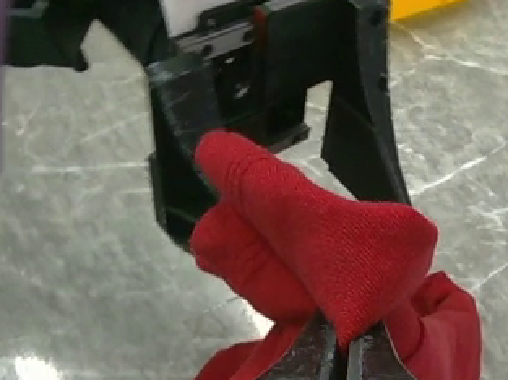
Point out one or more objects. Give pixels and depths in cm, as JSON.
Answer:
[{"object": "cloth", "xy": [318, 244], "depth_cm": 13.2}]

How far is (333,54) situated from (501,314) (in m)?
0.356

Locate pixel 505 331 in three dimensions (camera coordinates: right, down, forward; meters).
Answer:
(0.226, 0.128, 0.542)

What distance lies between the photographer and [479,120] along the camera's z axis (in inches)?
26.15

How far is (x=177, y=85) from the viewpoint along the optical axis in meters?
0.246

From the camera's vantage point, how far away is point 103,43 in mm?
730

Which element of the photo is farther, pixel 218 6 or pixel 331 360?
pixel 218 6

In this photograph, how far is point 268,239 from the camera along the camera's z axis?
15.1 centimetres

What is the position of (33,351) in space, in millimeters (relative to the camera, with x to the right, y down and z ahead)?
(-180, 134, 556)

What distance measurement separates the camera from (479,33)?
0.727 meters

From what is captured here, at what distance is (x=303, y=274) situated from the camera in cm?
13.6

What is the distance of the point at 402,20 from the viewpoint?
0.739 metres

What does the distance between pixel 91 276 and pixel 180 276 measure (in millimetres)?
77

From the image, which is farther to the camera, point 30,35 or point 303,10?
point 30,35

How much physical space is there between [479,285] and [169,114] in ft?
1.359

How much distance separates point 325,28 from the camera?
0.292m

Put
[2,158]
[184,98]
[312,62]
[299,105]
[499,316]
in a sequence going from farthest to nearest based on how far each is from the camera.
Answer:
[2,158] > [499,316] > [299,105] > [312,62] > [184,98]

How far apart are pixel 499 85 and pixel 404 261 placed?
0.627 meters
